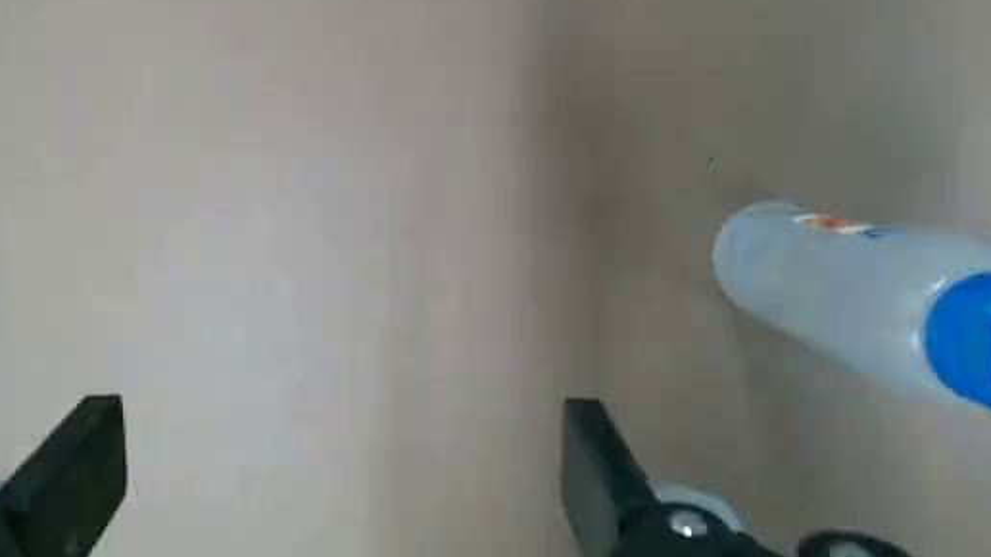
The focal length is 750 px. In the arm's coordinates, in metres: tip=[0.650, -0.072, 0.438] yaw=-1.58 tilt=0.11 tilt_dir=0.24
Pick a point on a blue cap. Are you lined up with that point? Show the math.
Blue cap: pixel (963, 325)
Spot straight below the gripper: (401, 222)
Gap right in the picture ≈ 0.272 m
Gap up in the picture ≈ -0.027 m
Picture right, in the arm's axes = (cos(yaw), sin(yaw)) = (cos(-1.58), sin(-1.58)) = (-0.009, -1.000)
Picture up, in the arm's axes = (-sin(yaw), cos(yaw)) = (1.000, -0.009)
Move = gap right × picture right + gap up × picture up = 0.272 × (-0.009, -1.000) + (-0.027) × (1.000, -0.009) = (-0.029, -0.272) m
Goal = tip + move = (0.650, -0.072) + (-0.029, -0.272) = (0.621, -0.344) m
Length of the move = √((-0.029)² + (-0.272)²) = 0.274 m
Lined up (within 0.02 m)? 0.274 ≥ 0.02, so no
